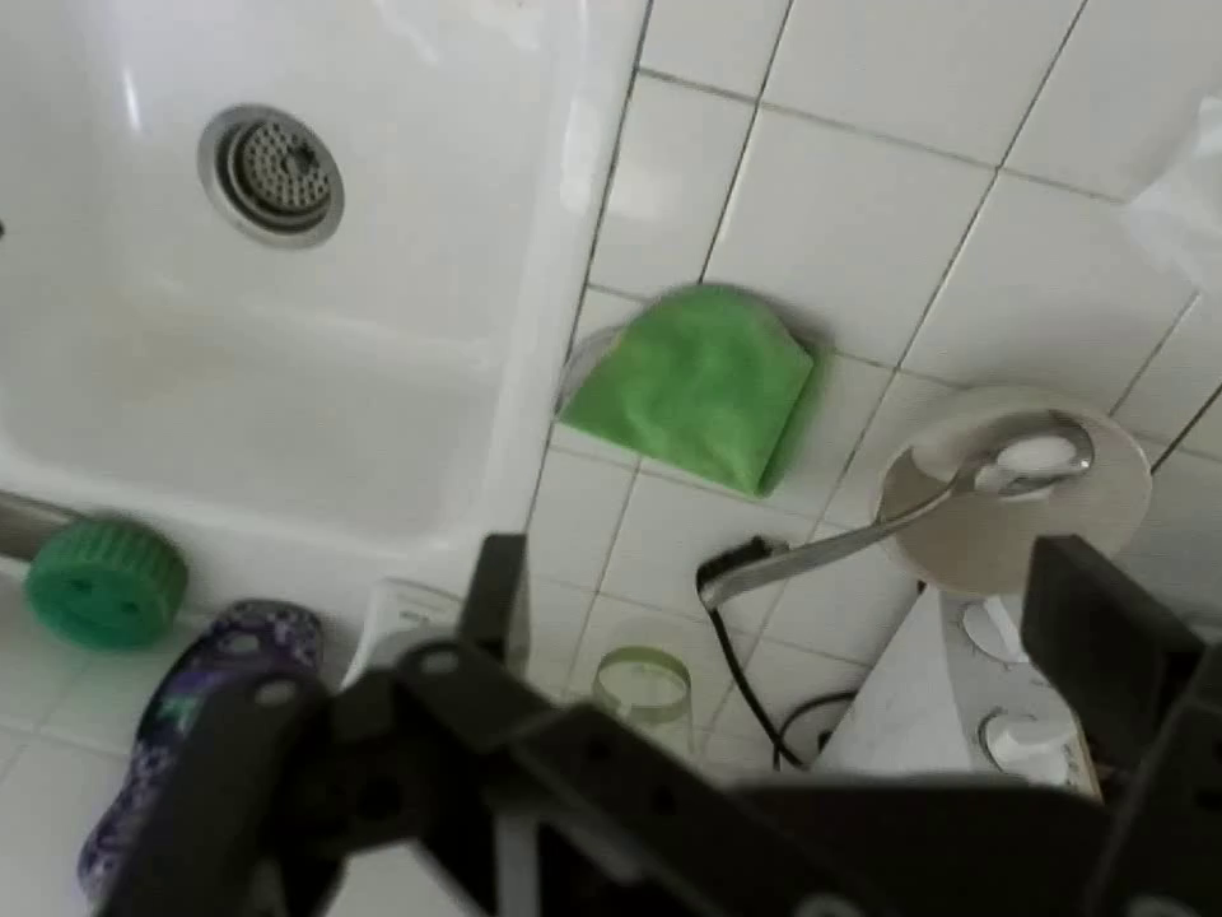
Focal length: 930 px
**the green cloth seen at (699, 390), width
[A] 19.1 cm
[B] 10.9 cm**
B

